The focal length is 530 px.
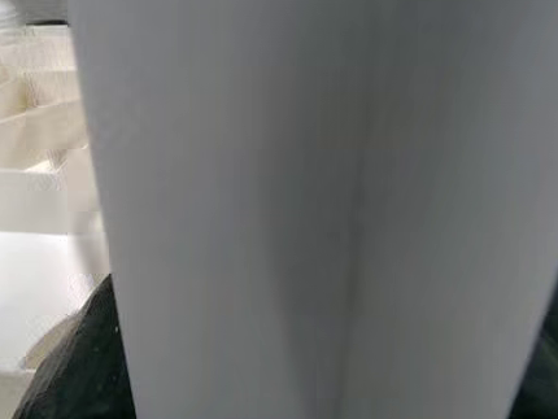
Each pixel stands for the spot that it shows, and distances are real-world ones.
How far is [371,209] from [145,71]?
2.7 cm

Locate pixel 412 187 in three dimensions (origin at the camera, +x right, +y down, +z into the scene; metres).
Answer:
(0.013, -0.002, 0.051)

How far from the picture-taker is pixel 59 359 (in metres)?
0.060

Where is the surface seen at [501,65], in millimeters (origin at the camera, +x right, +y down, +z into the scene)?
(19, -13, 48)

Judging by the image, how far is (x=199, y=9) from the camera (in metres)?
0.049

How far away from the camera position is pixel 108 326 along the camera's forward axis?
6.2cm

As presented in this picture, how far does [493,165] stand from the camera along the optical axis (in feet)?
0.170

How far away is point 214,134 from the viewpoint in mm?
52

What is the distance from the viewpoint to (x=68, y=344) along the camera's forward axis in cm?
6.2

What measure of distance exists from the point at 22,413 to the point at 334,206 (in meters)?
0.041

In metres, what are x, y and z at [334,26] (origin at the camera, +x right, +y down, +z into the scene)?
(0.005, -0.016, 0.046)

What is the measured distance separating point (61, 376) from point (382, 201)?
0.132 ft

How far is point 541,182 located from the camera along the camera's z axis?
56 mm

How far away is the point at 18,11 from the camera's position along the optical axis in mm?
476

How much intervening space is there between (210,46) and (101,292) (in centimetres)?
3.5

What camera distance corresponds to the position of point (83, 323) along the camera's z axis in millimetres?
63
